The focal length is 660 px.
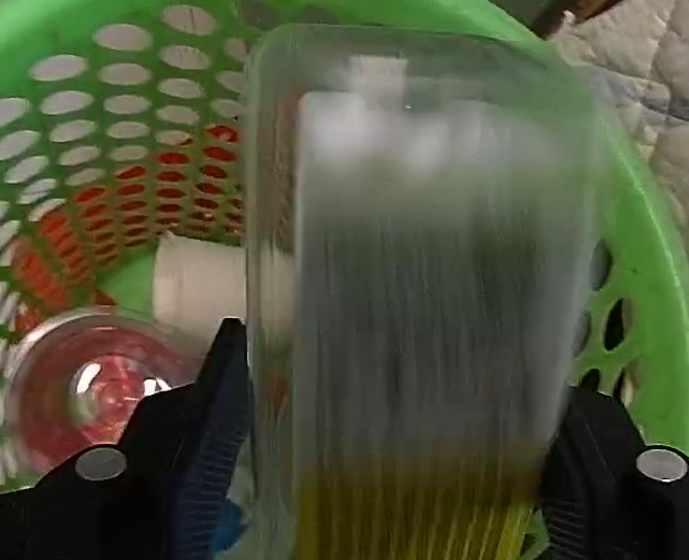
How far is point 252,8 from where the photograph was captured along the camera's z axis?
0.667 feet

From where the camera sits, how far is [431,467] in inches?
3.30

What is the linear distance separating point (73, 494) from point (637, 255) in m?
0.20

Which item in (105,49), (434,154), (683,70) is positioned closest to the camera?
(434,154)

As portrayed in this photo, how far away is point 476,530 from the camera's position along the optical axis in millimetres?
92

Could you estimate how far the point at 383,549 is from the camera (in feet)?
0.29

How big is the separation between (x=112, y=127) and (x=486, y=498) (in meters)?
0.20

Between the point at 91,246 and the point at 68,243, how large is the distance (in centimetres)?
3.0

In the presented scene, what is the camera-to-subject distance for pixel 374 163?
71 mm

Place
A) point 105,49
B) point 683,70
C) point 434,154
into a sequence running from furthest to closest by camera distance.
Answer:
point 683,70 > point 105,49 > point 434,154

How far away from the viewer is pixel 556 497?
0.09m

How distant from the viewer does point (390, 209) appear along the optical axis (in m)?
0.07

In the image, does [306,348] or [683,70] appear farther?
[683,70]

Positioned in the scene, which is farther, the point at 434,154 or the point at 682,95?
the point at 682,95

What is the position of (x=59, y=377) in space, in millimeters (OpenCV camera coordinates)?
(-122, 45, 265)

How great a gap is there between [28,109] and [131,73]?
4.1cm

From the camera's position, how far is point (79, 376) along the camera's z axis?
0.889 ft

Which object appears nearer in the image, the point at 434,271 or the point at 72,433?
the point at 434,271

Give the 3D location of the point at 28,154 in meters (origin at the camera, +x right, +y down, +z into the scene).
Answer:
(-0.108, -0.039, 0.204)

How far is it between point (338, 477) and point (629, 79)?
0.26m

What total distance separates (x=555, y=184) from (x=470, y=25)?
0.487ft

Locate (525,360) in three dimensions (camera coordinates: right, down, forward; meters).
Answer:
(0.022, 0.010, 0.080)

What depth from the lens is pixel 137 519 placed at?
7.7cm
